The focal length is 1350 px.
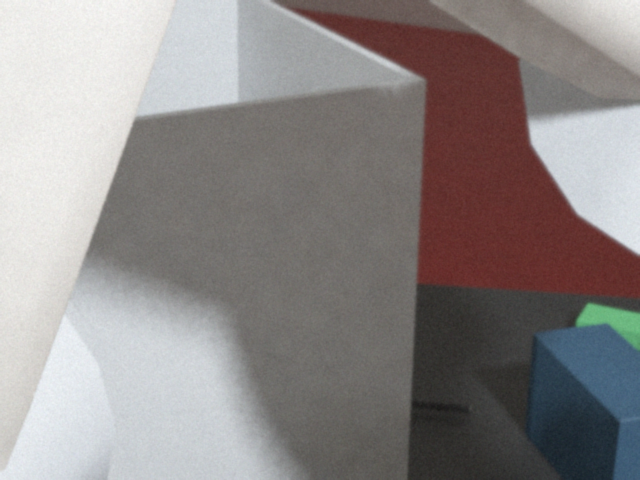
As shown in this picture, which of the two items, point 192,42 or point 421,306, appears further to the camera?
point 421,306

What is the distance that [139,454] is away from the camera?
60.3cm

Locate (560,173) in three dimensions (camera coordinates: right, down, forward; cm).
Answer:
(6.9, -1.9, 38.7)

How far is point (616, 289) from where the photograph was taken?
260.9cm

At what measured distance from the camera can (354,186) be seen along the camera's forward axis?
23.78 inches

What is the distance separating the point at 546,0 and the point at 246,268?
287mm

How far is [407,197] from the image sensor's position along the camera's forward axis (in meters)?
0.620

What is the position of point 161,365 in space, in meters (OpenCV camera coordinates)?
(-0.070, 0.055, 0.591)

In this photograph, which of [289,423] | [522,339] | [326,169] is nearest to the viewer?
[326,169]

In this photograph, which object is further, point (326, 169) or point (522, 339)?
point (522, 339)

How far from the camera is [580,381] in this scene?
2.204ft

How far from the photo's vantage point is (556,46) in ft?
1.145

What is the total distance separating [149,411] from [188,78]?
236 mm

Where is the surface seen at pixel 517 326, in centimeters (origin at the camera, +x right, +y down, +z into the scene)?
(12.7, 5.5, 86.4)

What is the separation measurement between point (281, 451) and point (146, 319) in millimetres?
106

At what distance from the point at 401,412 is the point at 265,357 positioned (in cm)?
8.9

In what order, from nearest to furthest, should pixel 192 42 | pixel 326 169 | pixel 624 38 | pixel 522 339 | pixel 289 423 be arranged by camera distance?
pixel 624 38, pixel 326 169, pixel 289 423, pixel 192 42, pixel 522 339

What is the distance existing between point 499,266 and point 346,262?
2.111 m

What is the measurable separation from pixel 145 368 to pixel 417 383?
248mm

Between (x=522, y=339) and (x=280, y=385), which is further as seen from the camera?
(x=522, y=339)

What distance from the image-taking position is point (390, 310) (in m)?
0.640

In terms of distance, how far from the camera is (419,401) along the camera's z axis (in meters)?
0.761

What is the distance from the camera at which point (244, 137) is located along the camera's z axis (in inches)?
22.40
